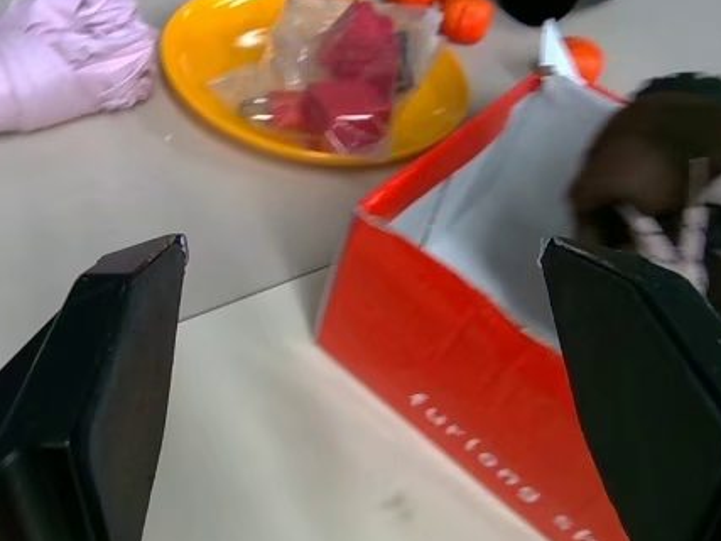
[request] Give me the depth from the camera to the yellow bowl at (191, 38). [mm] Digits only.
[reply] 407
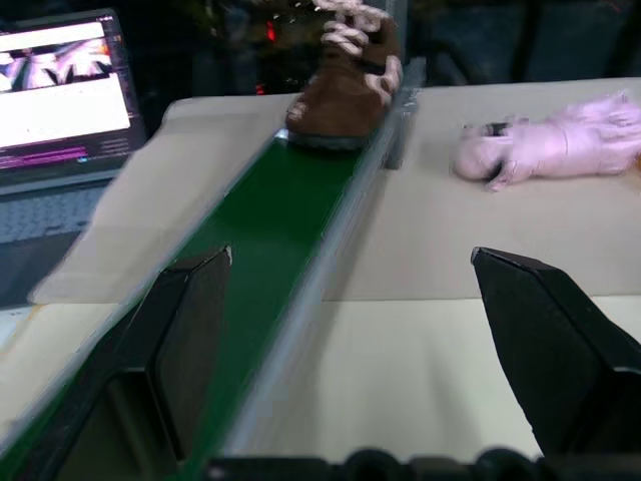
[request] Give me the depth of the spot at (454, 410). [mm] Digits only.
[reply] 213
